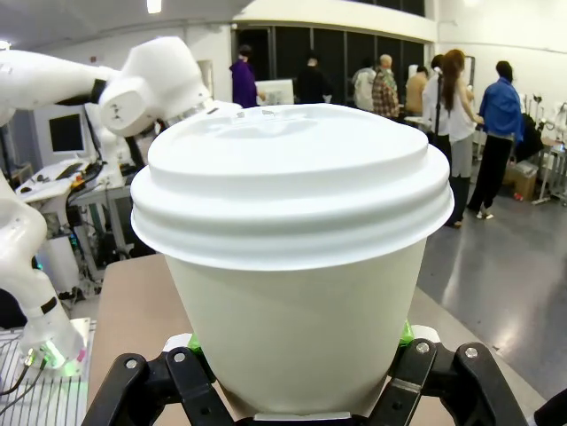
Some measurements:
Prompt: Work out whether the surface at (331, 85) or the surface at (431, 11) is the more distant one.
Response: Probably the surface at (431, 11).

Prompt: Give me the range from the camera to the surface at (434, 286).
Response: Close to 2.13 m.

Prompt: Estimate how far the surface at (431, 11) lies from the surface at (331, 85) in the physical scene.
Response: Approximately 4.80 m.

